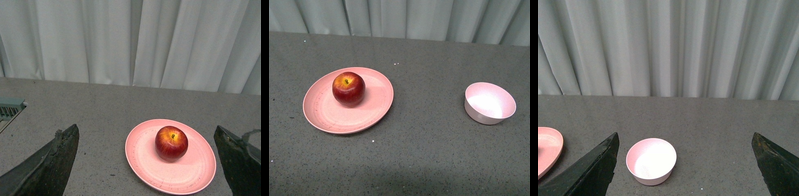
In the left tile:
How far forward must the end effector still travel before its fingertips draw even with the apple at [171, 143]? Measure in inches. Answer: 7.7 inches
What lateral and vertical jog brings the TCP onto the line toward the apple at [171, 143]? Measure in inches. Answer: 3.4 inches right, 8.1 inches down
